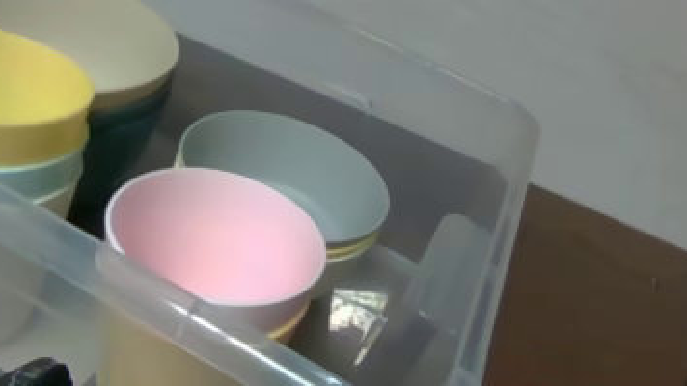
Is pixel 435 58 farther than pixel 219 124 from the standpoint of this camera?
Yes

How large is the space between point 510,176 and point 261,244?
0.136 meters

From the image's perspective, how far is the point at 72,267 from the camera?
151 mm

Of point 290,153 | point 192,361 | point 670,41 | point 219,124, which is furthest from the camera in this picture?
point 670,41

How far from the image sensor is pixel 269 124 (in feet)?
1.236

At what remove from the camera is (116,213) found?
7.98 inches

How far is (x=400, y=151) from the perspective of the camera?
1.303 feet

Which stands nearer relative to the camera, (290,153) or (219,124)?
(219,124)

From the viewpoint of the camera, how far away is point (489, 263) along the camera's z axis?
0.696 feet

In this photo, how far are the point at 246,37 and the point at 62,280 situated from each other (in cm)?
27.4

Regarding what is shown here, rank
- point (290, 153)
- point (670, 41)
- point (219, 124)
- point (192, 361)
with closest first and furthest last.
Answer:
point (192, 361) < point (219, 124) < point (290, 153) < point (670, 41)

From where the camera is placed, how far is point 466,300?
0.196 metres

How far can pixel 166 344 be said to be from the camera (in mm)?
155

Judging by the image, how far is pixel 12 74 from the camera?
249mm

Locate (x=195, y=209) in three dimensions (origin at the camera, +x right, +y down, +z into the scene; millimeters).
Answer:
(-54, 6, 231)

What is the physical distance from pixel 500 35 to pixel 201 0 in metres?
0.260

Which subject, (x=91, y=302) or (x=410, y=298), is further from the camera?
(x=410, y=298)

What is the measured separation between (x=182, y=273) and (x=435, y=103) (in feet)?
0.698

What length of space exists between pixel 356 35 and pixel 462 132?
88 mm

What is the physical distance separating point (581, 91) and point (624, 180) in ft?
0.317

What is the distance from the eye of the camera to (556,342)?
1.341ft

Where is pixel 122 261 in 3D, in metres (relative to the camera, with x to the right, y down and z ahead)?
(-0.052, 0.016, 0.150)

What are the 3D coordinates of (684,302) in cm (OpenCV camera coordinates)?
(28.1, 9.0, 50.3)
